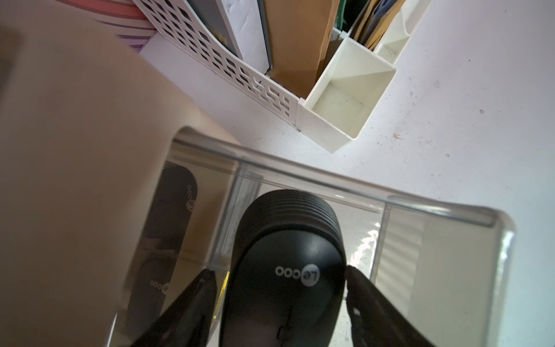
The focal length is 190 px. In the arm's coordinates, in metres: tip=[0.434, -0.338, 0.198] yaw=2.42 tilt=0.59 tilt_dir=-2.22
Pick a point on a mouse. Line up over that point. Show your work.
Mouse: at (288, 228)
Where the gripper would land: (278, 280)
Gap right in the picture ≈ 0.005 m
Gap up in the picture ≈ 0.024 m
Picture right, in the arm's axes = (cos(yaw), sin(yaw)) = (cos(2.42), sin(2.42)) = (-0.751, 0.661)
Picture up, in the arm's axes = (-sin(yaw), cos(yaw)) = (-0.661, -0.751)
Move = gap right × picture right + gap up × picture up = 0.005 × (-0.751, 0.661) + 0.024 × (-0.661, -0.751) = (-0.020, -0.015) m
Goal = tip + move = (0.434, -0.338) + (-0.020, -0.015) = (0.414, -0.353) m
Distance to move = √((-0.020)² + (-0.015)²) = 0.025 m
Lined up to begin with (within 0.02 m)? 0.025 ≥ 0.02, so no
